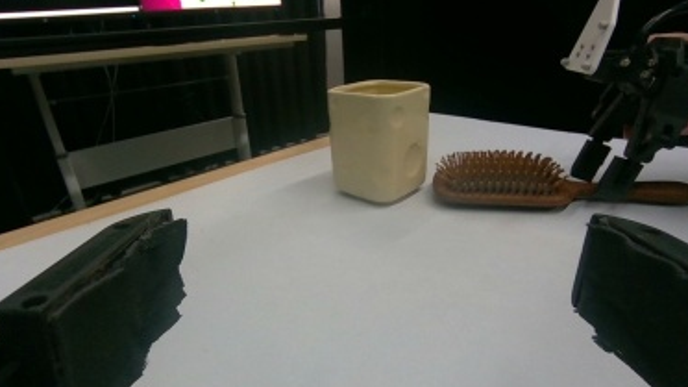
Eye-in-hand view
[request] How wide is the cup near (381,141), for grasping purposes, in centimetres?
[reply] 10.0 cm
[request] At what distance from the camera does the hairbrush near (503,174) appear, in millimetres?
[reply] 378 mm
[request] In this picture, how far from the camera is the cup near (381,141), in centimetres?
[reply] 37.2 cm
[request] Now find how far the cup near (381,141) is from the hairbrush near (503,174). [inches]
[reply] 4.7 in
